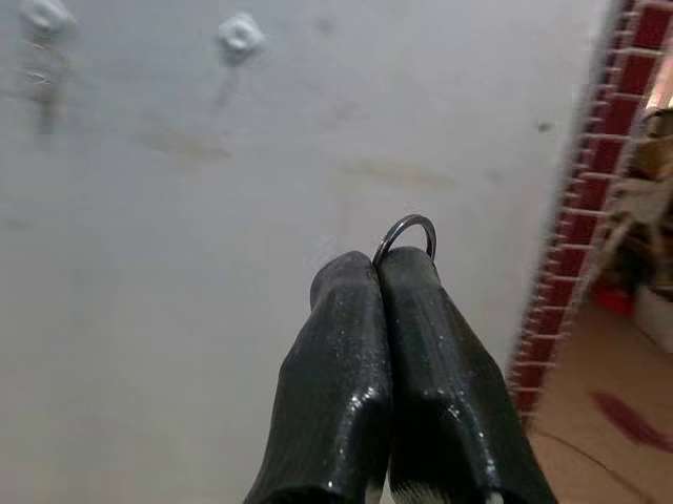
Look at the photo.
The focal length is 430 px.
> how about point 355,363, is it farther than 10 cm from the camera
No.
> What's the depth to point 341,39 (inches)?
22.7 in.
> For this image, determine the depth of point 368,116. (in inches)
24.0 in.
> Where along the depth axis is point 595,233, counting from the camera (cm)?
63.9 cm.
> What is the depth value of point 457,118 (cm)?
61.3 cm.
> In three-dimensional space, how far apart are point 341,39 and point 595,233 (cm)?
47.0 cm.
